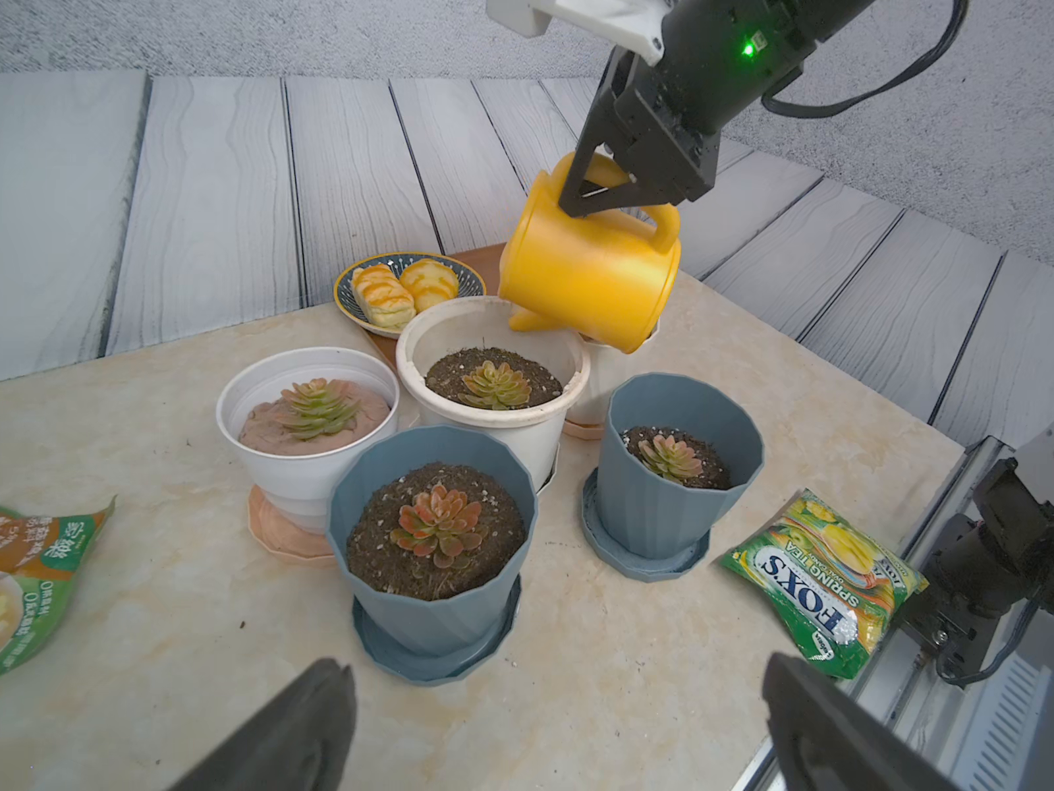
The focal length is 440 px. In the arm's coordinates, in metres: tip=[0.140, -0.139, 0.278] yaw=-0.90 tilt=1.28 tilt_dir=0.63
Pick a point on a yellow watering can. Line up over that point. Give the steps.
Yellow watering can: at (589, 274)
Spot straight below the gripper: below the picture
Gap right in the picture ≈ 0.038 m
Gap up in the picture ≈ 0.263 m
Picture right, in the arm's axes = (cos(yaw), sin(yaw)) = (cos(-0.90), sin(-0.90)) = (0.622, -0.783)
Picture up, in the arm's axes = (-sin(yaw), cos(yaw)) = (0.783, 0.622)
Move = gap right × picture right + gap up × picture up = 0.038 × (0.622, -0.783) + 0.263 × (0.783, 0.622) = (0.230, 0.134) m
Goal = tip + move = (0.140, -0.139) + (0.230, 0.134) = (0.370, -0.005) m
Length of the move = √(0.230² + 0.134²) = 0.266 m
Lined up before the move (within 0.02 m)? 0.266 ≥ 0.02, so no
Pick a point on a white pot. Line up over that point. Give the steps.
White pot: at (536, 439)
Spot straight below the gripper: below the picture
Gap right in the picture ≈ 0.016 m
Gap up in the picture ≈ 0.217 m
Picture right, in the arm's axes = (cos(yaw), sin(yaw)) = (cos(-0.90), sin(-0.90)) = (0.622, -0.783)
Picture up, in the arm's axes = (-sin(yaw), cos(yaw)) = (0.783, 0.622)
Move = gap right × picture right + gap up × picture up = 0.016 × (0.622, -0.783) + 0.217 × (0.783, 0.622) = (0.180, 0.122) m
Goal = tip + move = (0.140, -0.139) + (0.180, 0.122) = (0.320, -0.017) m
Length of the move = √(0.180² + 0.122²) = 0.217 m
Lined up before the move (within 0.02 m)? 0.217 ≥ 0.02, so no
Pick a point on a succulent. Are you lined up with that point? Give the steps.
Succulent: at (494, 385)
Spot straight below the gripper: below the picture
Gap right in the picture ≈ -0.023 m
Gap up in the picture ≈ 0.261 m
Picture right, in the arm's axes = (cos(yaw), sin(yaw)) = (cos(-0.90), sin(-0.90)) = (0.622, -0.783)
Picture up, in the arm's axes = (-sin(yaw), cos(yaw)) = (0.783, 0.622)
Move = gap right × picture right + gap up × picture up = -0.023 × (0.622, -0.783) + 0.261 × (0.783, 0.622) = (0.190, 0.180) m
Goal = tip + move = (0.140, -0.139) + (0.190, 0.180) = (0.330, 0.041) m
Length of the move = √(0.190² + 0.180²) = 0.262 m
Lined up (within 0.02 m)? 0.262 ≥ 0.02, so no
